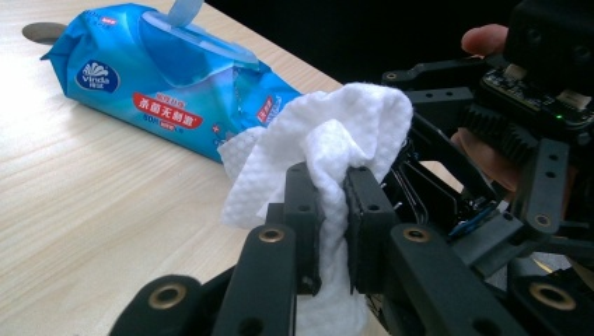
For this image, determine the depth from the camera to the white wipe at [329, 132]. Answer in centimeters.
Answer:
around 10.0 centimeters
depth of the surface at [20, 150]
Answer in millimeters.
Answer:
around 226 millimeters
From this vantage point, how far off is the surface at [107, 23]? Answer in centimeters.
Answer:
around 23.7 centimeters
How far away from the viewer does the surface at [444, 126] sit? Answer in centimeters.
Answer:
around 15.7 centimeters
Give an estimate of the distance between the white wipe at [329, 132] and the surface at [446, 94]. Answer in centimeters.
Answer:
around 9.0 centimeters
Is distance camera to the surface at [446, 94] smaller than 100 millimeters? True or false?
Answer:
false
